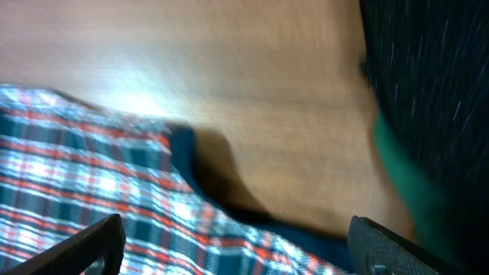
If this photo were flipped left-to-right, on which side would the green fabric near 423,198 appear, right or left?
Left.
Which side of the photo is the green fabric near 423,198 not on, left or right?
Left.
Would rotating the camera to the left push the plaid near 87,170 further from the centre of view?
No.
